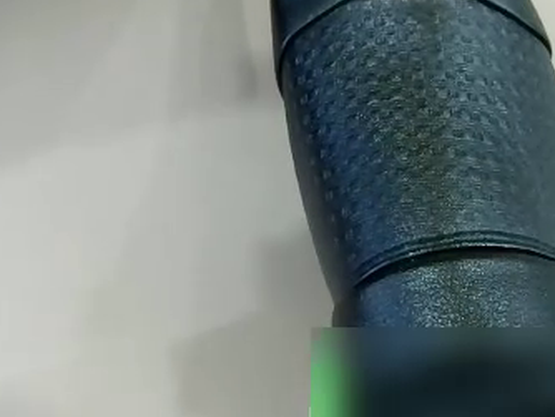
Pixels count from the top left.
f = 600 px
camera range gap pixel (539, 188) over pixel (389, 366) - 0.027 meters.
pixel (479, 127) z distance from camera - 0.139 meters.
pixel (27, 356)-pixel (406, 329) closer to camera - Pixel (406, 329).
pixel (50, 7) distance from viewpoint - 0.203 meters.
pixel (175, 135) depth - 0.206 meters.
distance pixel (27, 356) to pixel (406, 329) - 0.163 meters.
